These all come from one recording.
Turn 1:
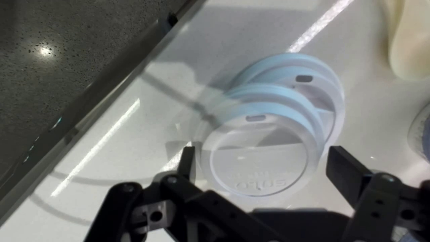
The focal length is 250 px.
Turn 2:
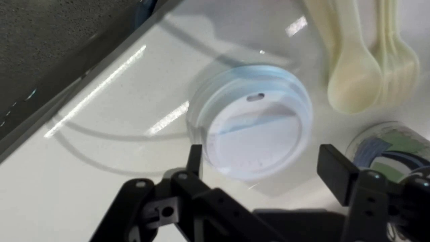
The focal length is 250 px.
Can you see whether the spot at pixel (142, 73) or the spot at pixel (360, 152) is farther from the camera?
spot at pixel (360, 152)
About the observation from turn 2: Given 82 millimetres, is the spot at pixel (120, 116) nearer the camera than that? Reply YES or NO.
NO
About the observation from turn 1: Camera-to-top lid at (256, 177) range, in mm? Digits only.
160
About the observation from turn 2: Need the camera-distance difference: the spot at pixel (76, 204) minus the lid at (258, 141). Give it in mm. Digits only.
56
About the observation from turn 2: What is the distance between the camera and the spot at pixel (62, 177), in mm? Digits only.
212
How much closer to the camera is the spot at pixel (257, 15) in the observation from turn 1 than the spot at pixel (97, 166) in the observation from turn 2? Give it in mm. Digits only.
65
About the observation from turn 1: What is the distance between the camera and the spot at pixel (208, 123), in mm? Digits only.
149
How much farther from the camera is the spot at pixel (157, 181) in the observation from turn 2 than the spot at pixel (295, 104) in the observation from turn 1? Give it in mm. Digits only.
84
